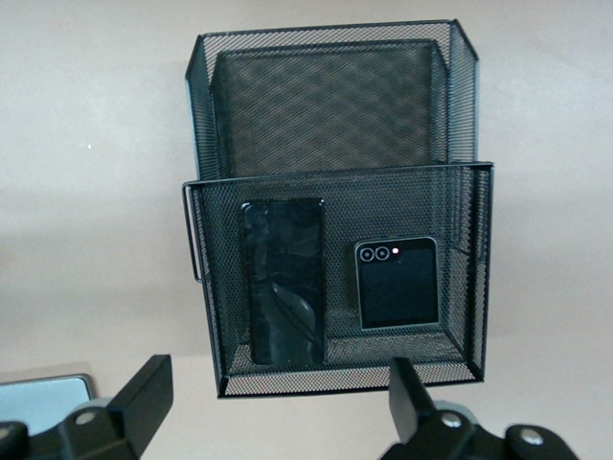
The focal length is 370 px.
### how far do the fingers have to go forward to get to the squarish black phone at column 397, row 282
a) 4 cm b) 8 cm c) 17 cm
c

### how far do the fingers have to go forward to get to the slim phone at column 283, row 292
a) 17 cm b) 11 cm
a

### Is the pointing axis of your fingers within 3.3 cm of the slim phone at column 283, row 292?
a) Yes b) No
a

### teleop check: sideways distance from claw to the squarish black phone at column 397, row 282?
a) right: 9 cm b) left: 9 cm
a

